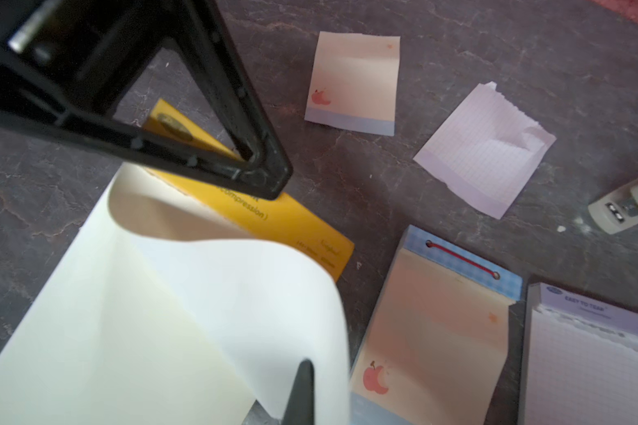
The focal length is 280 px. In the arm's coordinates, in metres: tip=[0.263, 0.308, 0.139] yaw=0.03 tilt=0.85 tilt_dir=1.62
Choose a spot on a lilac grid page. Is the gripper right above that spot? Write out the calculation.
Lilac grid page: pixel (594, 395)
Where the gripper would land: (314, 359)
Gap right in the picture ≈ 0.199 m
Gap up in the picture ≈ -0.022 m
Picture right, in the arm's axes = (cos(yaw), sin(yaw)) = (cos(0.03), sin(0.03)) = (1.000, 0.030)
Picture up, in the arm's axes = (-sin(yaw), cos(yaw)) = (-0.030, 1.000)
Move = gap right × picture right + gap up × picture up = 0.199 × (1.000, 0.030) + (-0.022) × (-0.030, 1.000) = (0.200, -0.016) m
Target = tip + move = (0.263, 0.308) + (0.200, -0.016) = (0.463, 0.292) m
Length of the move = √(0.200² + (-0.016)²) = 0.201 m
Lined up (within 0.02 m)? 0.201 ≥ 0.02, so no
